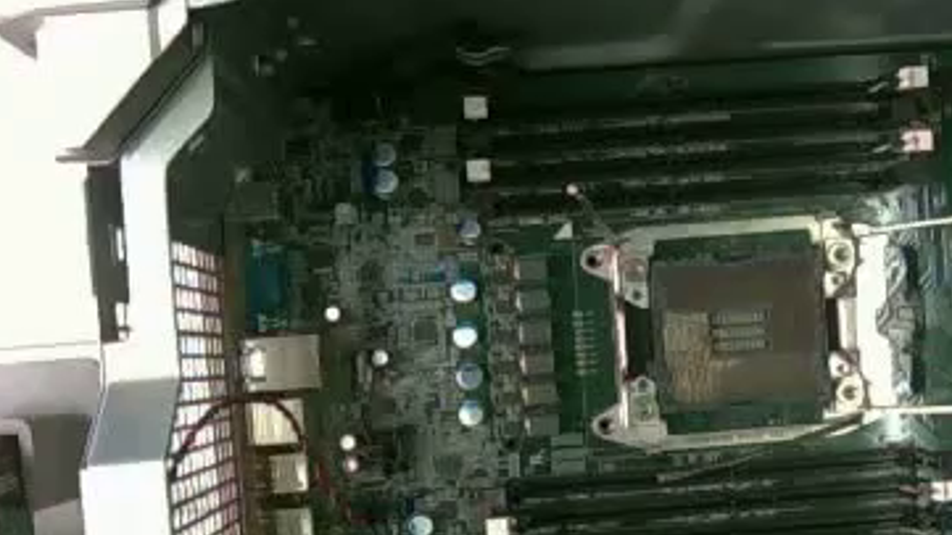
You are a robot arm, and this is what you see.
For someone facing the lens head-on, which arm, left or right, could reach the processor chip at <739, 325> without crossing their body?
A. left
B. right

A.

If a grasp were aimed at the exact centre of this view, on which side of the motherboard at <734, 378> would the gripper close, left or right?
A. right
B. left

B.

